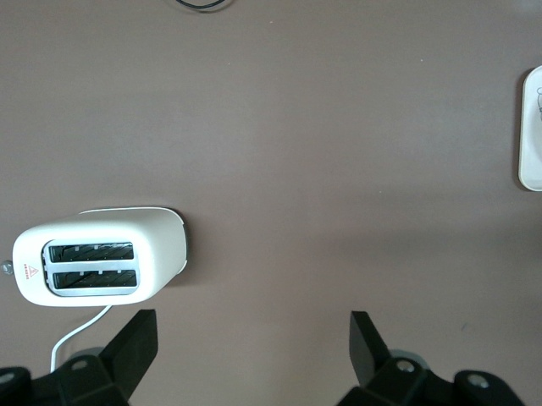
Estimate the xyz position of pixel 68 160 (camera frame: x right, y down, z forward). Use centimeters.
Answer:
(-39.3, -8.9, 62.3)

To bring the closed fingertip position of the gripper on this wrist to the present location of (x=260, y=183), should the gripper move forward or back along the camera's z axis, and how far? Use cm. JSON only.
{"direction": "forward", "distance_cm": 45.0}

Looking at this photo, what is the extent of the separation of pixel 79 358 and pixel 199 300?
21.98 inches

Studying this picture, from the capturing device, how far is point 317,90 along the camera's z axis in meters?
0.591

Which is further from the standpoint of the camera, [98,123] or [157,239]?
[98,123]

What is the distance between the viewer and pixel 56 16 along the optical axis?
1.937ft

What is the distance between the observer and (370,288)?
24.87 inches

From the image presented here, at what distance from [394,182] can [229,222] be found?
1.036 feet

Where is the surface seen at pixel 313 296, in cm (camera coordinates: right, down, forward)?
(7.8, 17.5, 63.8)

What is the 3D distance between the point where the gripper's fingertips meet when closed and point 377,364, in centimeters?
6.9

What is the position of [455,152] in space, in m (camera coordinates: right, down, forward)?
(0.332, -0.099, 0.595)

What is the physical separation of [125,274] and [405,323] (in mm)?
521

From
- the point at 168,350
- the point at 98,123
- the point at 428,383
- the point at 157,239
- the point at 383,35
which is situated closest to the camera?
the point at 428,383

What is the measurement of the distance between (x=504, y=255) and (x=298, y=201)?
40.3cm

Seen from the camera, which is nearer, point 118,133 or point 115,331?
point 118,133

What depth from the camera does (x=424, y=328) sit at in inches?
25.12

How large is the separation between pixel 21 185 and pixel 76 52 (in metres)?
0.276

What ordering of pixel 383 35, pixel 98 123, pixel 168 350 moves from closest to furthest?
pixel 383 35 → pixel 98 123 → pixel 168 350

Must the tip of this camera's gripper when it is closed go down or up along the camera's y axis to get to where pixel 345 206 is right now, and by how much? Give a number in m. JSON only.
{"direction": "up", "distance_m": 0.062}

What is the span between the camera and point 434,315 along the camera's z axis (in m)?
0.634

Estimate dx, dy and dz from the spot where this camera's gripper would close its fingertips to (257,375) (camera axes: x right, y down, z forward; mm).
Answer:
(-23, 280, 497)

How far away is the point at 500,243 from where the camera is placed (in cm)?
61.3

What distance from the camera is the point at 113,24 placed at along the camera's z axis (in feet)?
1.931

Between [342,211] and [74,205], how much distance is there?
0.517 meters

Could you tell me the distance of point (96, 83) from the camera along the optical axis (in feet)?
1.977

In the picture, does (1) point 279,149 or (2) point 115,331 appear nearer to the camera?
(1) point 279,149

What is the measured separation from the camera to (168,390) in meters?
0.674
